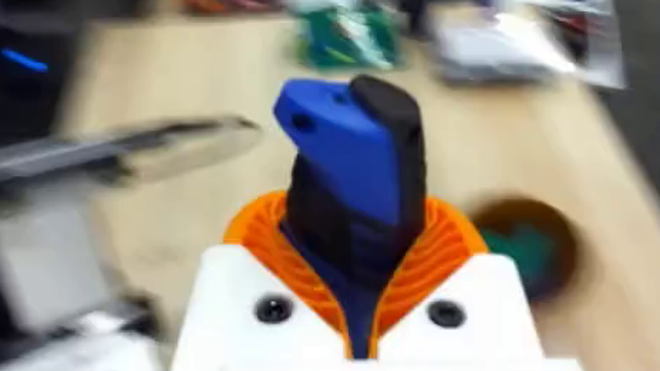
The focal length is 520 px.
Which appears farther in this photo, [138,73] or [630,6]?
[630,6]

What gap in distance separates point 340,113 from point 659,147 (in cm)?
180.5

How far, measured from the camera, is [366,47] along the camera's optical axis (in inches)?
33.24

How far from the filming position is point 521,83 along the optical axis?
2.652 feet

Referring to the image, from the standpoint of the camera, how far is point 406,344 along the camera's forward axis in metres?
0.124

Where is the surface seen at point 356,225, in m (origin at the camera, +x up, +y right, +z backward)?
(-0.012, 0.008, -0.163)

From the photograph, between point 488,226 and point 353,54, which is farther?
point 353,54

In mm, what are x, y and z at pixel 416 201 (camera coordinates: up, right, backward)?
(-5, 27, -160)

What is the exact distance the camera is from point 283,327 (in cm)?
12.9

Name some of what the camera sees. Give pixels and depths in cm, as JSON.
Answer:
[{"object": "screwdriver", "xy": [352, 185], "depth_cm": 15.7}]

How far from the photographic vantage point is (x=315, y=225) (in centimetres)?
16.7

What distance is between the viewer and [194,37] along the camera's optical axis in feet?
2.825

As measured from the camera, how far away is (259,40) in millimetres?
858

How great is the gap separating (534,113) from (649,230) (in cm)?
22.8

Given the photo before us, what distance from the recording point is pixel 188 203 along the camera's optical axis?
0.659m

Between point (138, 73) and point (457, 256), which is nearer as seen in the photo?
point (457, 256)

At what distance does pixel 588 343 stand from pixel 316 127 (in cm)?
53.3

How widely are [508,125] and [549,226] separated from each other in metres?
0.235
